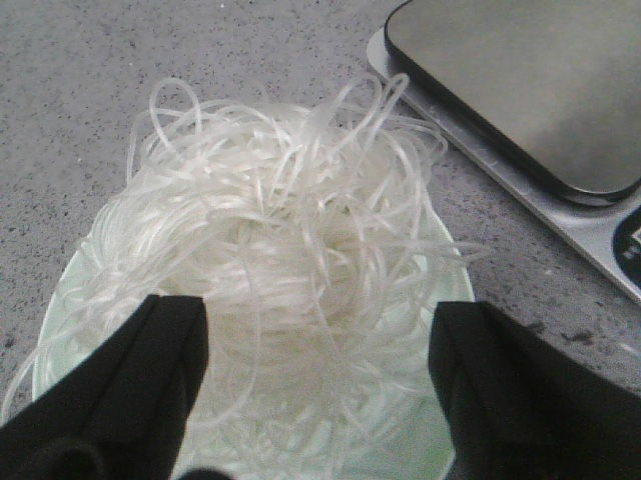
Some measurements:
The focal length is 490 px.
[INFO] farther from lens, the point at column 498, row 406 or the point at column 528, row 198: the point at column 528, row 198
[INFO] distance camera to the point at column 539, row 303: 8.1 inches
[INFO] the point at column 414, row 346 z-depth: 7.2 inches
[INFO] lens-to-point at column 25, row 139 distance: 11.9 inches
